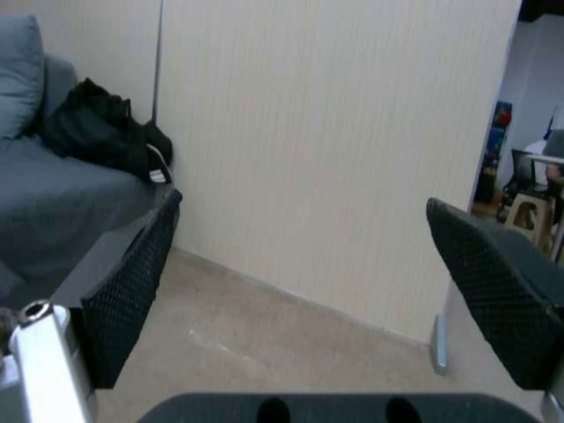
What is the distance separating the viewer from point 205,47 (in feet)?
3.791

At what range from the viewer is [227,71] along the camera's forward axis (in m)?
1.147

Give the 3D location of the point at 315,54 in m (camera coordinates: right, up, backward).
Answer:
(0.119, 0.438, -1.058)

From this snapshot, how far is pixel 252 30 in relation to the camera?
1.102 m

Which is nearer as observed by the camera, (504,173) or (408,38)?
(408,38)

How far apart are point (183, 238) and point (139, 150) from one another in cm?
36.0

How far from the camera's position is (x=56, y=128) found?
1048 millimetres

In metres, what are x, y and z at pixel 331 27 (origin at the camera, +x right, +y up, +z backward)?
(0.172, 0.500, -1.032)

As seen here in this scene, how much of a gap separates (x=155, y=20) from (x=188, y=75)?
226mm

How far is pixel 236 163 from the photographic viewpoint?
3.910ft

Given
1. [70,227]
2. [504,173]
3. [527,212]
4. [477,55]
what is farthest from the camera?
[504,173]

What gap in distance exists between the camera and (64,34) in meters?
1.308

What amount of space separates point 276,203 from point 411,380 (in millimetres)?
664

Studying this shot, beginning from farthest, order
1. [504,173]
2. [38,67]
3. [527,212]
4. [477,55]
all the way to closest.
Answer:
[504,173], [527,212], [38,67], [477,55]

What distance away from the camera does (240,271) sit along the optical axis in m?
1.255

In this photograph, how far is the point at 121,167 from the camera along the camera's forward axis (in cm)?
103.8

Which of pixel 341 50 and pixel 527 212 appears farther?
pixel 527 212

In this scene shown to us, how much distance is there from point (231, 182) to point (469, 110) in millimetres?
891

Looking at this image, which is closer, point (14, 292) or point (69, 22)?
point (14, 292)

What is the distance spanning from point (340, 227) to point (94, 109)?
40.18 inches

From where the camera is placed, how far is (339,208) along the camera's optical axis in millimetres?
1113

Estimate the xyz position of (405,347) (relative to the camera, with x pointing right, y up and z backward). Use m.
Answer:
(0.453, -0.372, -1.065)

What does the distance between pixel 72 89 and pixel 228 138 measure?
680mm
